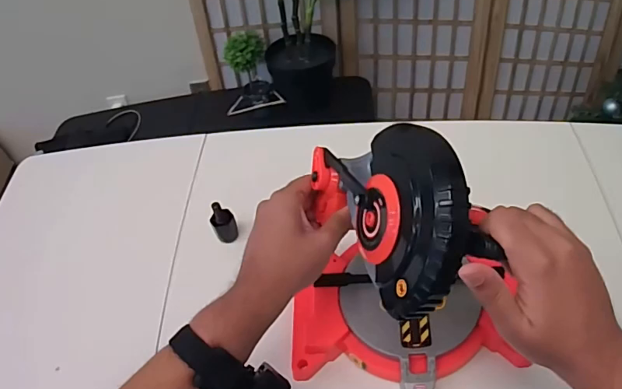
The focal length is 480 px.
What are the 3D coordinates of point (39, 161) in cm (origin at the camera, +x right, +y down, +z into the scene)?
(-51.5, -7.1, 79.5)

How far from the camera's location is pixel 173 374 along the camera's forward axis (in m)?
0.323

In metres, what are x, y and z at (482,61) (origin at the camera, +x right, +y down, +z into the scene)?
(0.478, -0.388, 1.267)

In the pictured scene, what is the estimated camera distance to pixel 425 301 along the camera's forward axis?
0.295m

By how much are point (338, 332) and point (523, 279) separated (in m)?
0.243

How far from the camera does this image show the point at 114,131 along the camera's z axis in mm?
1263

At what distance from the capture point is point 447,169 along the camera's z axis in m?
0.293

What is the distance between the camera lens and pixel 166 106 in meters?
1.339

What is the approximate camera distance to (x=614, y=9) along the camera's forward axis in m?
1.086

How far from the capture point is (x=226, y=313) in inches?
13.73

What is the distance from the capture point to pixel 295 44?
1.180 meters

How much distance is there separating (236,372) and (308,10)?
928 mm

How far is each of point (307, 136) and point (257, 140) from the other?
0.261 feet

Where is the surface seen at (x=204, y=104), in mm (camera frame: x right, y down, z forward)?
(-305, -255, 1318)

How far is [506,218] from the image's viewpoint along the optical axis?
0.922 feet

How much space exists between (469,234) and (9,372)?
58.6 centimetres

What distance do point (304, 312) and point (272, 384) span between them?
0.128 meters
